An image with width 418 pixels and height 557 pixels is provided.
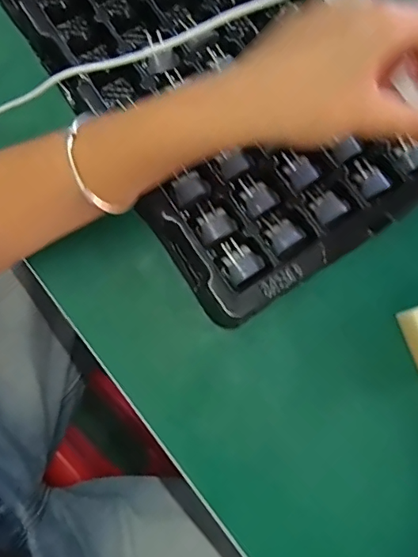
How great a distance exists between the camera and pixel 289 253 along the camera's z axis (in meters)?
0.354

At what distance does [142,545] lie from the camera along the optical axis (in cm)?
49.6

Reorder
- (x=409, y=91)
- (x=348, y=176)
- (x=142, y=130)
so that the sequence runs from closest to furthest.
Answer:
(x=142, y=130)
(x=409, y=91)
(x=348, y=176)

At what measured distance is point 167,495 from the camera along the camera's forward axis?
53.0 cm

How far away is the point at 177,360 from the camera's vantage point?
0.371 metres

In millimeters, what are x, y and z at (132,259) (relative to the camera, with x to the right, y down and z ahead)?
(-55, -14, 367)

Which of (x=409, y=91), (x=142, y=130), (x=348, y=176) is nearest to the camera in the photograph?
(x=142, y=130)

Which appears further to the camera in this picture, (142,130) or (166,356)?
(166,356)

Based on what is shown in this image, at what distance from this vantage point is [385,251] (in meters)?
0.381

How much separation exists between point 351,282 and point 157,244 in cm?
14.0

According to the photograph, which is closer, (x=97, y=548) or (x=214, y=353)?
(x=214, y=353)

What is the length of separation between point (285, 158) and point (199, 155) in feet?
0.307

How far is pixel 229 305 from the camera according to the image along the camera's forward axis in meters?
0.337

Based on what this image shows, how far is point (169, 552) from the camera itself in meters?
0.494

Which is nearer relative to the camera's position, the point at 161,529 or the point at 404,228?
the point at 404,228

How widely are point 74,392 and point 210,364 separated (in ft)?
0.830

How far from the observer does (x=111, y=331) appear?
0.368 metres

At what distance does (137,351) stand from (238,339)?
73mm

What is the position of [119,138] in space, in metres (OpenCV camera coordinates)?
(-0.051, -0.079, 0.283)

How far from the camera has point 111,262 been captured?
0.364m

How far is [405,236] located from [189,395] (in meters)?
0.191

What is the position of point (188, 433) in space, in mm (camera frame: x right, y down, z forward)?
(-15, 106, 365)
